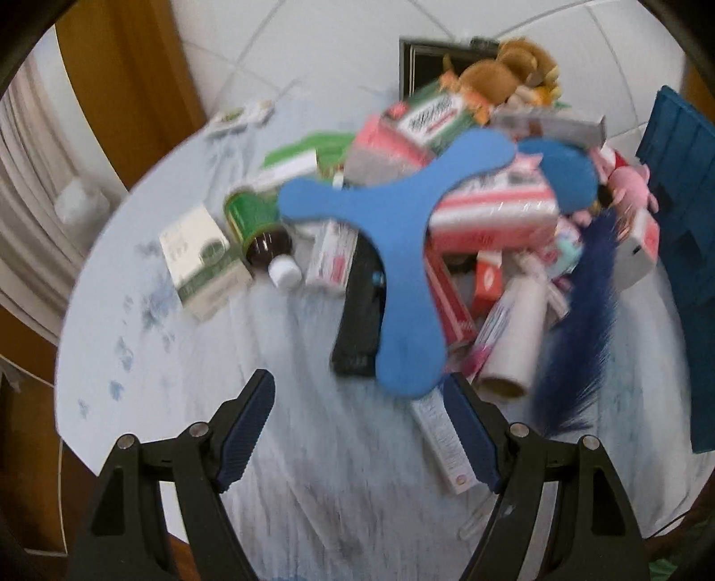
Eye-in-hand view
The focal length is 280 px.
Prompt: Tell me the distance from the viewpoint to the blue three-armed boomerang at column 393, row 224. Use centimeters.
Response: 22 centimeters.

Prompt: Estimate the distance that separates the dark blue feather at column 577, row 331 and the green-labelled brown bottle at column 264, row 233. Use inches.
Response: 13 inches.

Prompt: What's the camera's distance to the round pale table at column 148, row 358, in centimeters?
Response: 24 centimeters.

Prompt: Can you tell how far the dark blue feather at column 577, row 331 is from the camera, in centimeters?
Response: 20 centimeters.

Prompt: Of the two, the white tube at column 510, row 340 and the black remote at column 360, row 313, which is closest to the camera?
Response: The white tube.

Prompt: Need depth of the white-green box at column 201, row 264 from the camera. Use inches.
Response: 10 inches.

